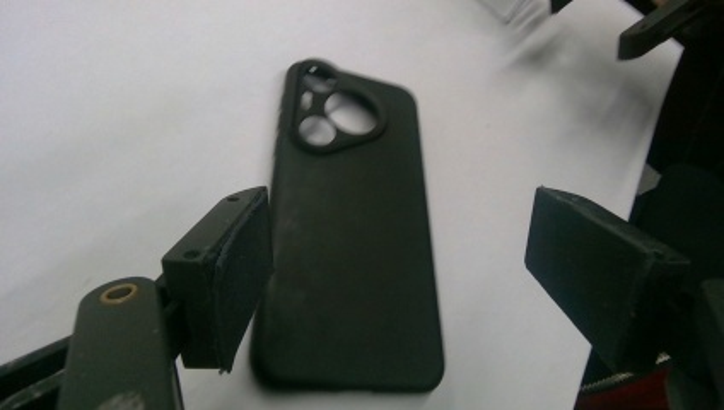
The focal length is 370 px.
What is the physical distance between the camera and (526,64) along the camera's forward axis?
0.305 metres

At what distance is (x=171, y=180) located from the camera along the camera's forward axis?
0.520ft

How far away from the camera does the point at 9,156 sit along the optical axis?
14.1 cm

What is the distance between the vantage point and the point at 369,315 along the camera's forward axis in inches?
5.89

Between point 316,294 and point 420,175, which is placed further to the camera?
point 420,175

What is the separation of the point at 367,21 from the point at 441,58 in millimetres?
59

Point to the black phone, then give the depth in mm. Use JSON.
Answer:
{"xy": [350, 248], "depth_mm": 160}

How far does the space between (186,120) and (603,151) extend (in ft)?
0.948

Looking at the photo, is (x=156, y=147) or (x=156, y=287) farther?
(x=156, y=147)

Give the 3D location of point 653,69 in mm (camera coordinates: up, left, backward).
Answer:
(142, -304, -384)

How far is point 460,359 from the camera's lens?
16.4 centimetres

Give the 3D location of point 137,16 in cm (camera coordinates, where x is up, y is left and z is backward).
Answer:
(10.0, 11.9, -19.4)

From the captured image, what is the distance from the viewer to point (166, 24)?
19.8cm

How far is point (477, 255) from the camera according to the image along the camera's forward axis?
195mm

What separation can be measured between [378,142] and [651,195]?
0.739 feet

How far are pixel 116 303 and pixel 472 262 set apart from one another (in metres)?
0.163

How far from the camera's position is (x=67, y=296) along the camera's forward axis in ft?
0.415

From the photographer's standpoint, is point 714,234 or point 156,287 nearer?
point 156,287
